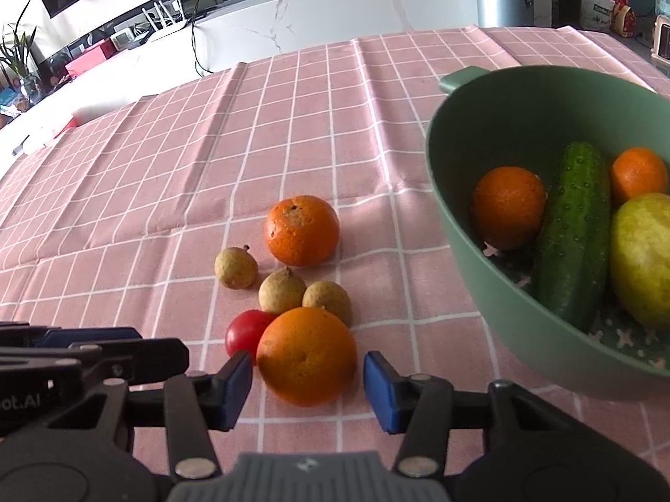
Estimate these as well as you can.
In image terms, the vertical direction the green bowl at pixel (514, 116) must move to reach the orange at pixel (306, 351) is down.
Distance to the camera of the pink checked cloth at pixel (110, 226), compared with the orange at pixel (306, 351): farther.
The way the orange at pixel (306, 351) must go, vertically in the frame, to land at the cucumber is up.
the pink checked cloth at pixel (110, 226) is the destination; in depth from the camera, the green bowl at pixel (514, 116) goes farther
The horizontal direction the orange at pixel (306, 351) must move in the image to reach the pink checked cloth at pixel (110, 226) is left.
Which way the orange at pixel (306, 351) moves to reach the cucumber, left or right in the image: right.
